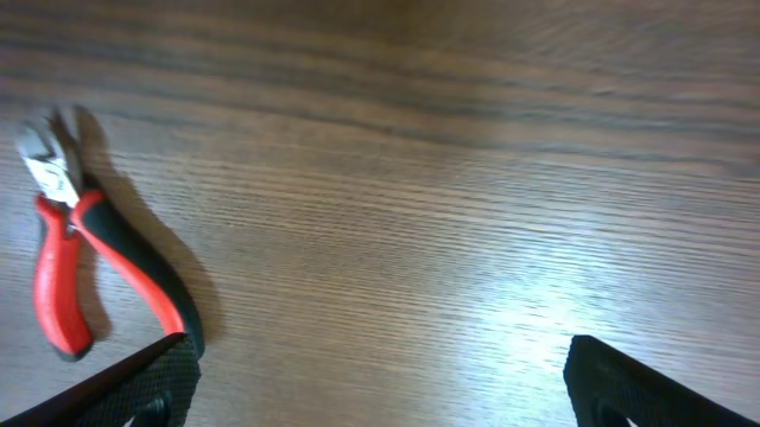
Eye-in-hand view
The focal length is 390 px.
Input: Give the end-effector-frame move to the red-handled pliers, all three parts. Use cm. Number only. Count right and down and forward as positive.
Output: -11.1, -1.2, 5.5
